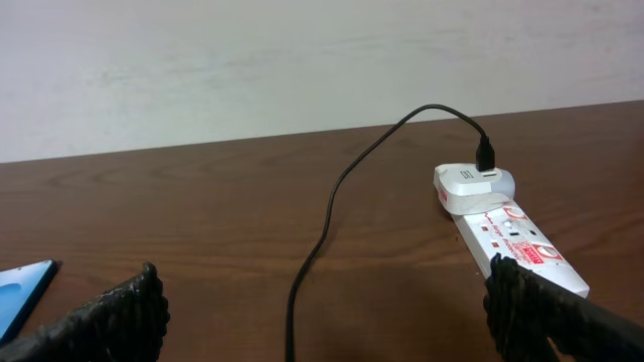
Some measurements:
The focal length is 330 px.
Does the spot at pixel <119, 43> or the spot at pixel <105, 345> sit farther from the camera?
spot at pixel <119, 43>
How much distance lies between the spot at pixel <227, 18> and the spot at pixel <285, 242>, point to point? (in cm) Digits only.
38.3
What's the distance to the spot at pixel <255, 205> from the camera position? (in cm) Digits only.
43.8
